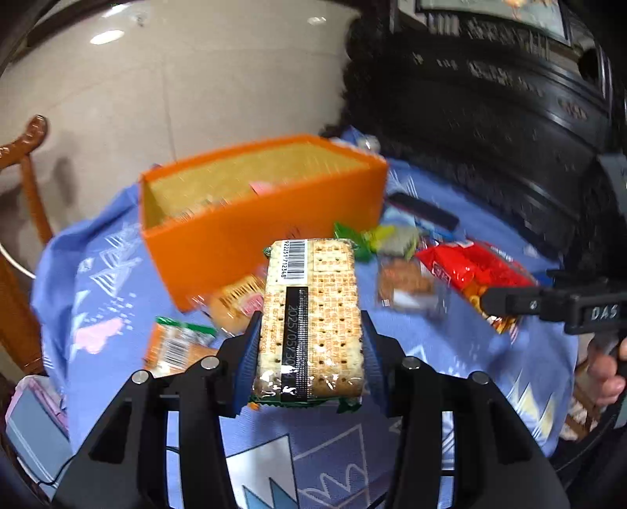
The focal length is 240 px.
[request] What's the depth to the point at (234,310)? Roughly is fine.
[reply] From the viewpoint of this photo, the point at (234,310) is 22 cm away.
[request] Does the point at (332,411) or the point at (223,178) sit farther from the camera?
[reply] Comparing how far the point at (332,411) and the point at (223,178) are from the camera, the farther is the point at (223,178).
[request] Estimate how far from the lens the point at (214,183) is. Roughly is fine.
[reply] Along the camera's viewing axis, the point at (214,183) is 40 cm out.
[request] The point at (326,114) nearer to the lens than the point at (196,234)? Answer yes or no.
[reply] No
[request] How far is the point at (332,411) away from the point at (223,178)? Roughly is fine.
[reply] The distance of the point at (332,411) from the point at (223,178) is about 40 cm.
